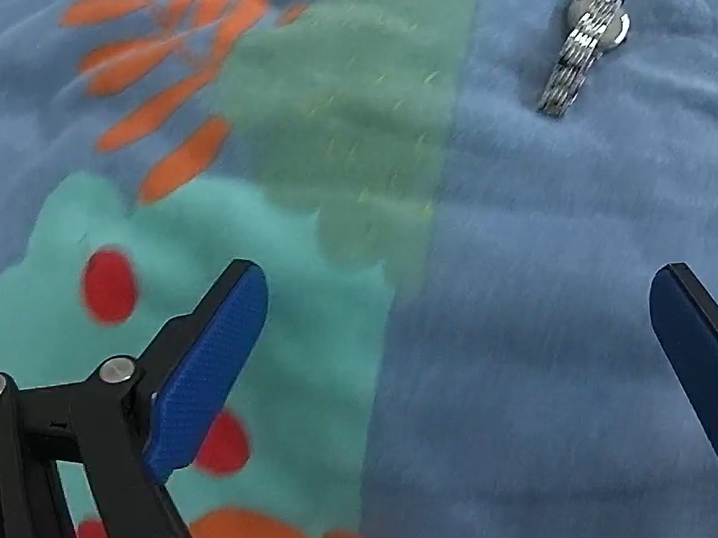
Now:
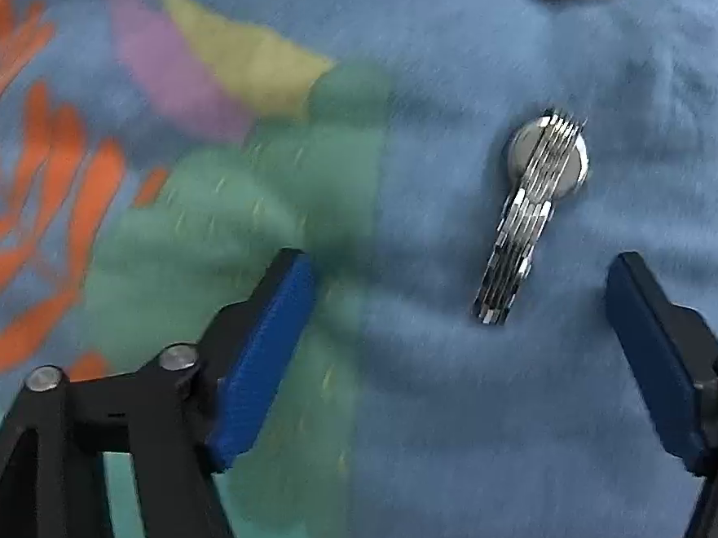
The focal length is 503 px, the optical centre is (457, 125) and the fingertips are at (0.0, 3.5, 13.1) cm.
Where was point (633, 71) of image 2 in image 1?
out of view
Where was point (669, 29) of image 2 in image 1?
out of view
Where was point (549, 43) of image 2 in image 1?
out of view
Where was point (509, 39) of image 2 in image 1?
out of view
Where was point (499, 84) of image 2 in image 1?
out of view
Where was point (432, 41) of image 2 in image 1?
out of view
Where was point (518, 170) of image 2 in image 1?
[575, 19]
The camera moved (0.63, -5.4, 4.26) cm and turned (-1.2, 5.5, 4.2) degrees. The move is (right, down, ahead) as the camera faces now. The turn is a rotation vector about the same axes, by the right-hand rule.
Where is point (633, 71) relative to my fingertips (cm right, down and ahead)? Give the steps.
Match in image 1: out of view, so can't triangulate
Estimated depth ≈ 14.5 cm
Right of the camera ≈ 5.3 cm
Down from the camera ≈ -1.6 cm
Offset = (right, down, depth) − fingertips = (5.3, -1.6, 14.5) − (0.0, 3.5, 13.1) = (5.3, -5.1, 1.4) cm
Between the fingers? no
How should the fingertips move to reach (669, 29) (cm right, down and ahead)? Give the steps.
Match in image 1: out of view, so can't triangulate
Estimated depth ≈ 15.4 cm
Right of the camera ≈ 7.0 cm
Down from the camera ≈ -3.2 cm
Offset = (right, down, depth) − fingertips = (7.0, -3.2, 15.4) − (0.0, 3.5, 13.1) = (7.0, -6.7, 2.3) cm
Between the fingers? no
